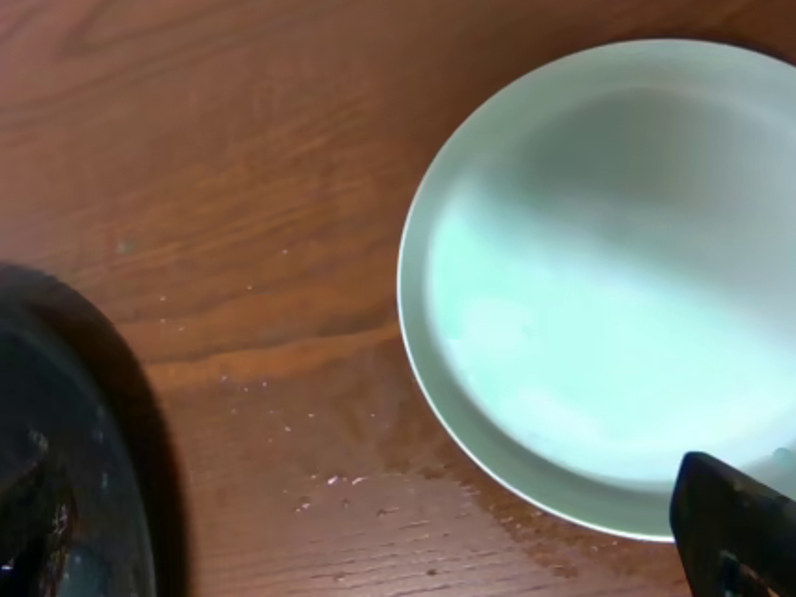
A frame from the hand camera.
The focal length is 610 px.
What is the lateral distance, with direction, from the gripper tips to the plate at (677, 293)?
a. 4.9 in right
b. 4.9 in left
a
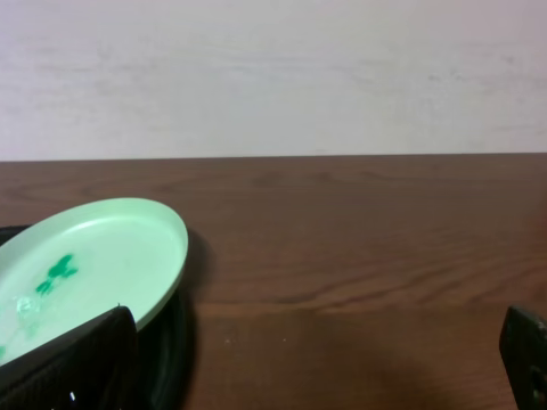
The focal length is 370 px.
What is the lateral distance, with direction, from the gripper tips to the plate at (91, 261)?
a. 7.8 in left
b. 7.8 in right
a
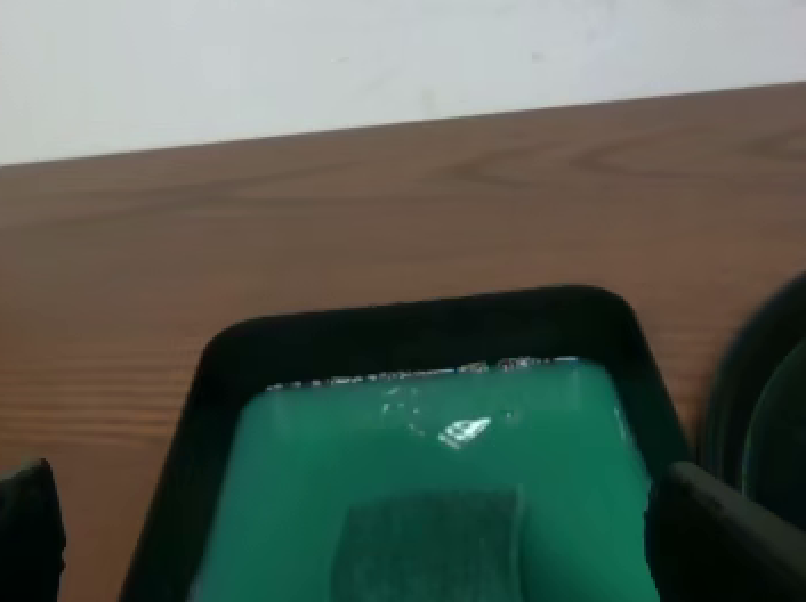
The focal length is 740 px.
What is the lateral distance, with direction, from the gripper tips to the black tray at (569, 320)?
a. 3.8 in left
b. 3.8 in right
b
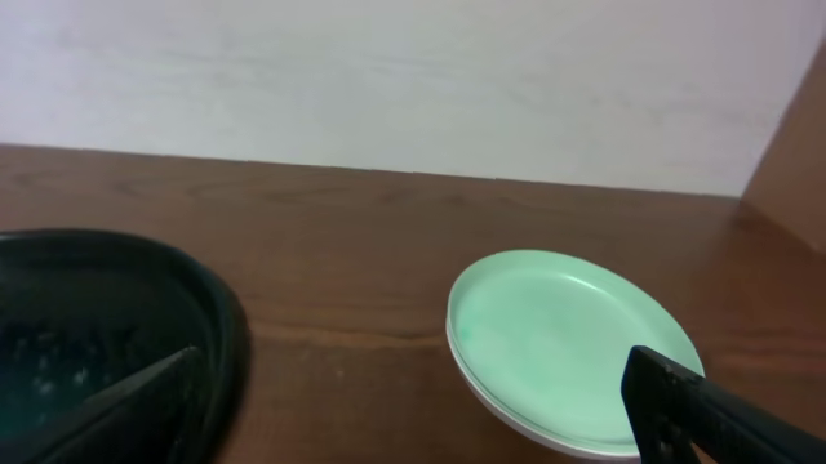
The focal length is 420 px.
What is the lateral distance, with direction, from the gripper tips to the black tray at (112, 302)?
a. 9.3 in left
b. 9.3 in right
a
